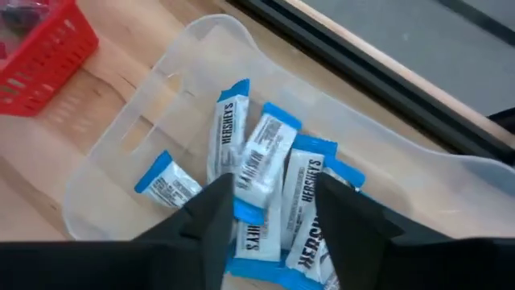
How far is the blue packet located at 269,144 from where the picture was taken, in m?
0.183 m

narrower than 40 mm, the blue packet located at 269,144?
yes

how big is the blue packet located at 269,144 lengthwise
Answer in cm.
8.5 cm

